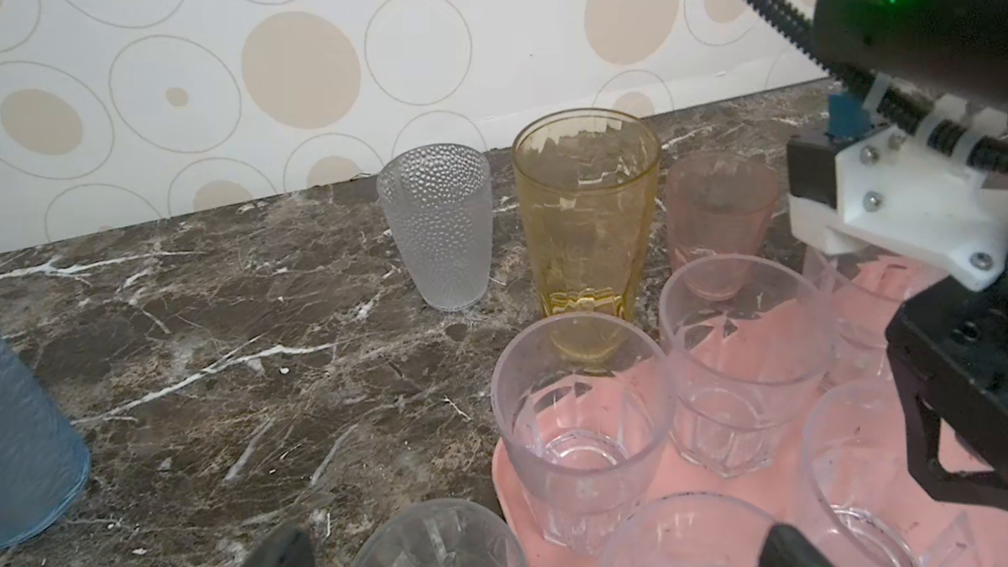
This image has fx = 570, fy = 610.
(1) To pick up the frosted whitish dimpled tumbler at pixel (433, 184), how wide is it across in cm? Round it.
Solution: Around 7 centimeters
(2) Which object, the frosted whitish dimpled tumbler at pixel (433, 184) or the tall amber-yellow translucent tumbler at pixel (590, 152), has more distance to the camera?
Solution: The frosted whitish dimpled tumbler
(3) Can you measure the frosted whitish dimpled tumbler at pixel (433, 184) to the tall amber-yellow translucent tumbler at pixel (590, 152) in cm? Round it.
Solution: Around 12 centimeters
